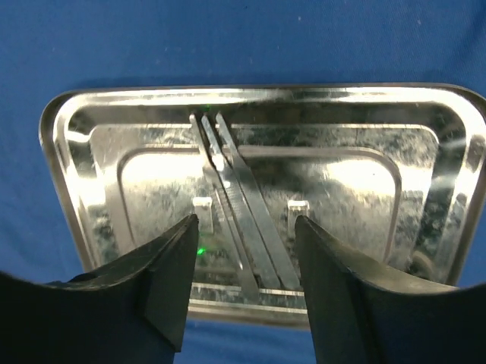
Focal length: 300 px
- how much do we shift the wrist sideways to center the fingers on the steel tray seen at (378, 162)
- Right: 0.070 m
- Still short of the steel tray after the jaws advance 0.06 m straight ahead? Answer yes or no.
- No
